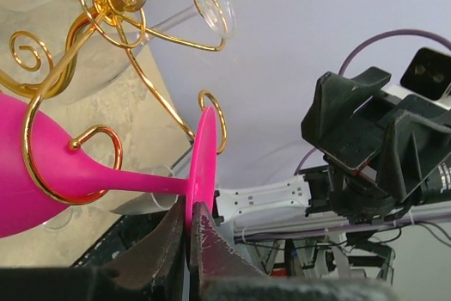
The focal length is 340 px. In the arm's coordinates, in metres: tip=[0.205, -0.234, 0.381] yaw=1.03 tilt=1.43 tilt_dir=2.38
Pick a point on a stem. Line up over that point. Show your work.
Stem: pixel (140, 181)
Going straight down, the gripper lands: left of the image
Error right in the image ≈ -0.011 m, ignoring height (the point only appears right of the landing spot because of the viewpoint)
Error up in the image ≈ 0.013 m
Image right, in the arm's axes = (cos(yaw), sin(yaw)) = (cos(1.03), sin(1.03)) = (0.515, 0.857)
Image up, in the arm's axes = (-sin(yaw), cos(yaw)) = (-0.857, 0.515)
Move = error right × image right + error up × image up = -0.011 × (0.515, 0.857) + 0.013 × (-0.857, 0.515) = (-0.017, -0.003) m
New position = tip + move = (0.205, -0.234) + (-0.017, -0.003) = (0.188, -0.237) m
Length of the move = √((-0.017)² + (-0.003)²) = 0.017 m
Lined up to begin with (within 0.02 m)? 0.017 < 0.02, so yes
